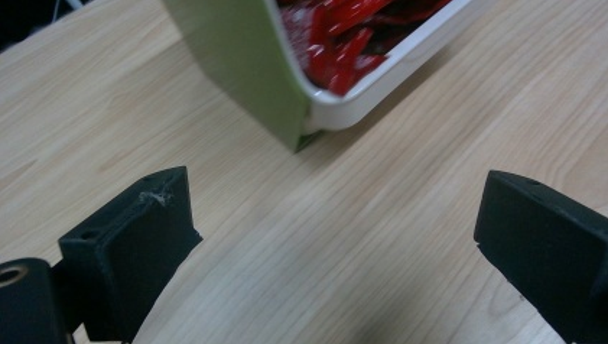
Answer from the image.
Would you say the spot at [409, 217] or the spot at [119, 16] is farther from the camera?
The spot at [119, 16] is the farther one.
Need depth of the spot at [472, 255] from the camera. Use mm.
I'd say 144 millimeters.
Find the distance between the spot at [93, 198] and the camera. Use mm.
Around 206 millimeters.
